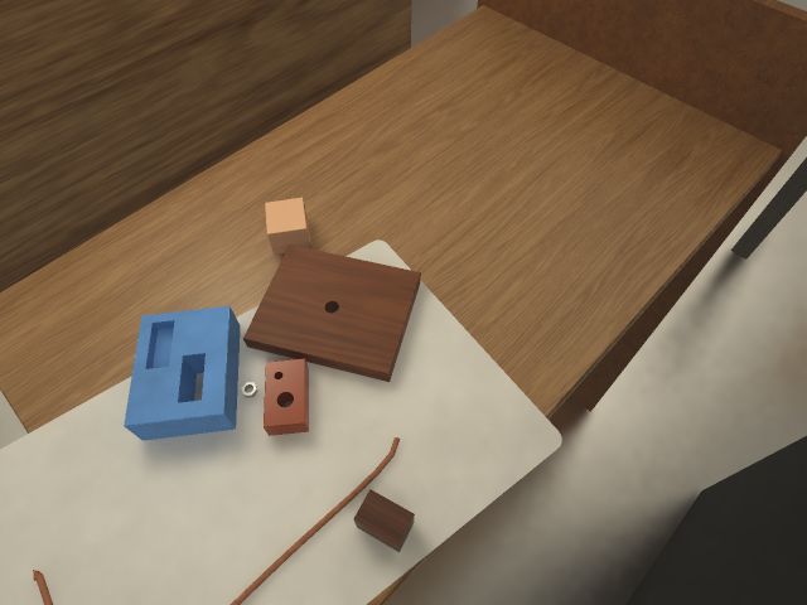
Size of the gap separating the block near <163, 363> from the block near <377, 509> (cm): 14.3 cm
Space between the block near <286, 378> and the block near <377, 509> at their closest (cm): 8.5 cm
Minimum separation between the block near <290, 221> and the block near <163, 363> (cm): 9.7 cm
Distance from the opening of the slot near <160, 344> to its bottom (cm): 1.4 cm
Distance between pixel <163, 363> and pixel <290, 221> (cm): 19.7 cm
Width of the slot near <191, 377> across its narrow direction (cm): 2.1 cm
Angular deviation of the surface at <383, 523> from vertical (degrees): 90 degrees
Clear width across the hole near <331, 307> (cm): 1.4 cm
